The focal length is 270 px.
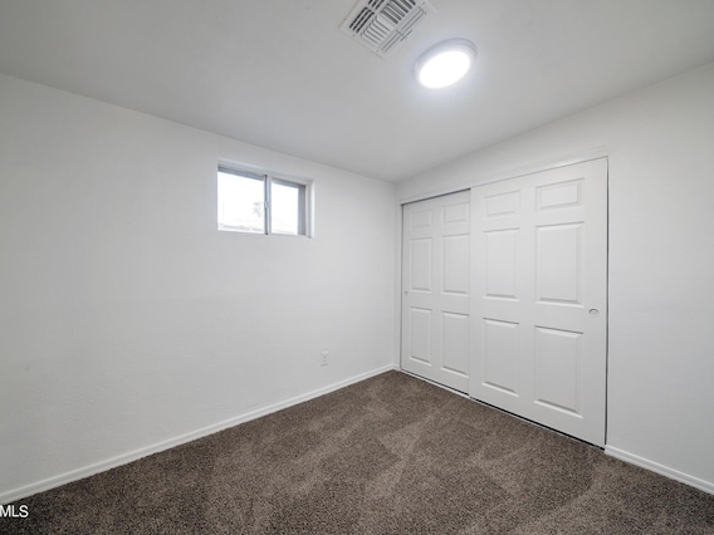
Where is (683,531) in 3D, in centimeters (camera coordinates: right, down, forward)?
(156, 127, 138)

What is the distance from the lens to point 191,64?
1384mm

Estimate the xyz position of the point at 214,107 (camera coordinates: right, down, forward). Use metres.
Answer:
(-0.98, -1.09, 1.75)

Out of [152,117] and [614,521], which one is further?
[152,117]

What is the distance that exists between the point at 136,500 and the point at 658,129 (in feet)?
12.3

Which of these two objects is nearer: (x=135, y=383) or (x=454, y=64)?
(x=454, y=64)

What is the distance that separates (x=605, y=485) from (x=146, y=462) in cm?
283

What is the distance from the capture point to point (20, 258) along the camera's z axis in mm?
1388

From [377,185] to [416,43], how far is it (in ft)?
6.35

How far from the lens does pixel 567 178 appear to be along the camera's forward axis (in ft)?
6.91

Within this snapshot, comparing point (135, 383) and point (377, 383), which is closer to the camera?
point (135, 383)

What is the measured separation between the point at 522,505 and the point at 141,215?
2.89m

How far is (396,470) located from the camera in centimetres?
170

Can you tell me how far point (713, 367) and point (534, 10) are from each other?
2.10 metres

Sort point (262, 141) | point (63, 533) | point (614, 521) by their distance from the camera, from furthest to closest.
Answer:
point (262, 141) > point (614, 521) > point (63, 533)

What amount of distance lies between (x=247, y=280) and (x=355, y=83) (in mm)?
1662

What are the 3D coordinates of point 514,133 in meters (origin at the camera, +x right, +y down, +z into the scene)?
(1.28, -1.10, 2.28)

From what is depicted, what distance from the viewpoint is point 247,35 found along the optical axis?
1.24 m

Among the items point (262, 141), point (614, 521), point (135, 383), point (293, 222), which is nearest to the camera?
point (614, 521)

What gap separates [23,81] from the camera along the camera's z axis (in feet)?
4.61

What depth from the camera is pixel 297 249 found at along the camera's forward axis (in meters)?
2.54

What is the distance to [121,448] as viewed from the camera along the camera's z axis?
166cm

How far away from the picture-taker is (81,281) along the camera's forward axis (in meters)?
1.55
